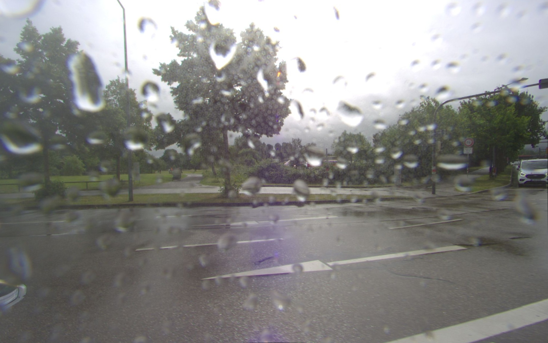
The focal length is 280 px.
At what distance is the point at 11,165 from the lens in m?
41.1

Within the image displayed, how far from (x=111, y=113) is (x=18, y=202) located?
6.26 metres

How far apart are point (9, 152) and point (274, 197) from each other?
48.8 ft

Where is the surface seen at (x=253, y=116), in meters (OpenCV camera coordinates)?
(-1.11, -3.04, 14.66)

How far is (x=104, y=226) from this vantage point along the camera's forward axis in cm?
807

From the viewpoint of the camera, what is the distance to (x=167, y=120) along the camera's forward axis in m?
14.9

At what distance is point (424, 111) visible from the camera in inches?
1237

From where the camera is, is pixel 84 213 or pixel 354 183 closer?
pixel 84 213

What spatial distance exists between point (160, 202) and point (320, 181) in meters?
15.8

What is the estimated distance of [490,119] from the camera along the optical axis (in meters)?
26.7

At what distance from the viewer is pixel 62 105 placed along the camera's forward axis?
1456 cm

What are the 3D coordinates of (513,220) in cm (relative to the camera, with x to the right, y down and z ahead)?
(713, 125, 834)

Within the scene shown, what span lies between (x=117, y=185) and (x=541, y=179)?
31989 mm

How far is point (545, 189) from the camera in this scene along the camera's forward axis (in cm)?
2010

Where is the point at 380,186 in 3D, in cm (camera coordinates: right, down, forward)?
(795, 71, 2098)

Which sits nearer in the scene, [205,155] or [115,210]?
[115,210]

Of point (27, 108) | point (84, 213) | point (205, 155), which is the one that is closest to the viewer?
point (84, 213)

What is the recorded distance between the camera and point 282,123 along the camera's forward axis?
1516 cm

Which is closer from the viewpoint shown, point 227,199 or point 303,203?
point 303,203

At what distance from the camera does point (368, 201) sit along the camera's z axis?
46.7ft

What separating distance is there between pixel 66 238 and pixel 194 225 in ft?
9.93

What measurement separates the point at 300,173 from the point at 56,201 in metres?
18.5

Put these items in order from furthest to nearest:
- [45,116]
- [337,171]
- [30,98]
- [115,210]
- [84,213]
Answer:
[337,171], [45,116], [30,98], [115,210], [84,213]
